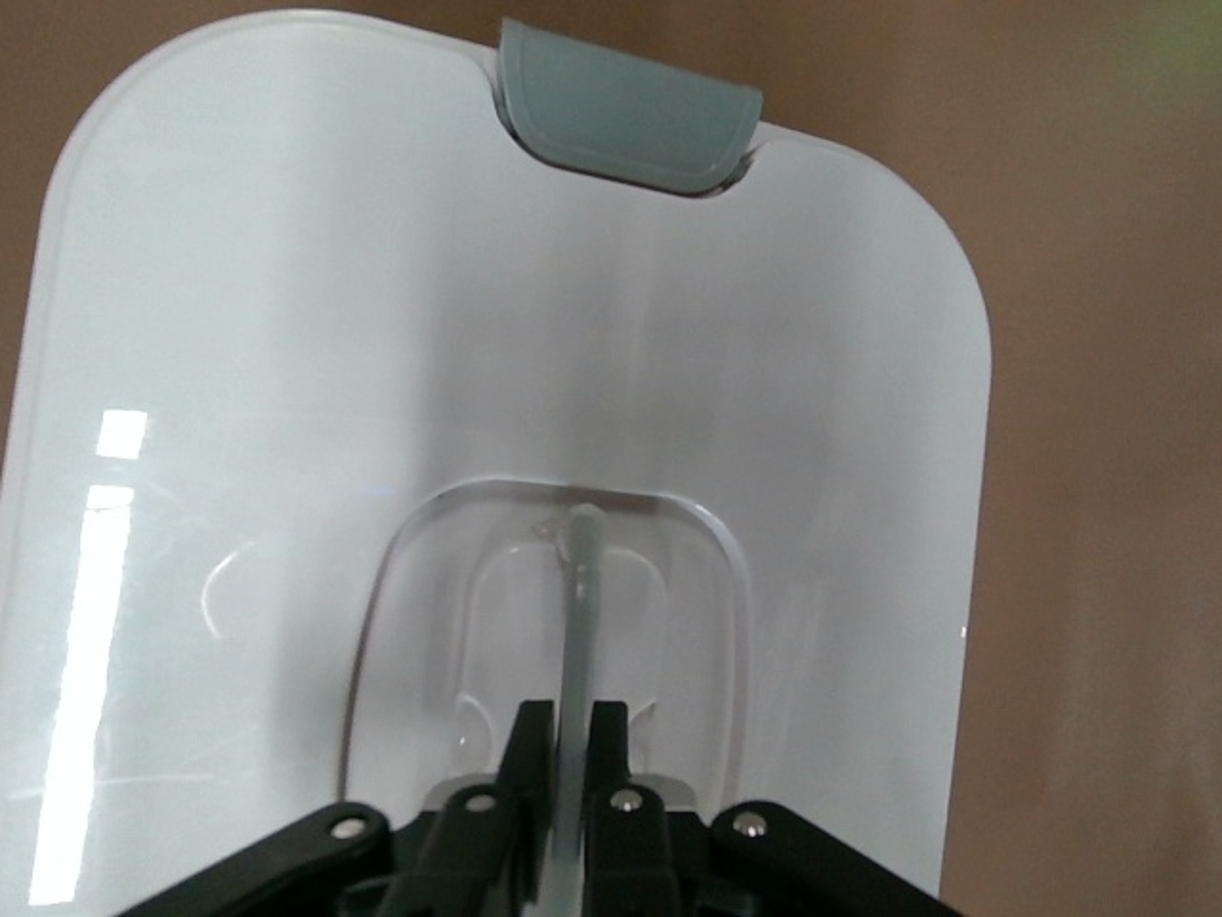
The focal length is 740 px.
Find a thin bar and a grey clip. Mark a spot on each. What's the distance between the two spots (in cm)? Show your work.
Thin bar: at (569, 736), depth ≈ 14.8 cm
Grey clip: at (629, 125), depth ≈ 19.6 cm
Offset across the image ≈ 14.5 cm
Depth offset = 19.6 - 14.8 = 4.8 cm
Distance = √(offset across the image² + depth offset²) = √(14.5² + 4.8²) = 15.3 cm
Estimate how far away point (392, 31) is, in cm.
17.8
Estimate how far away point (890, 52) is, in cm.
37.1
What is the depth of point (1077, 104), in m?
0.404
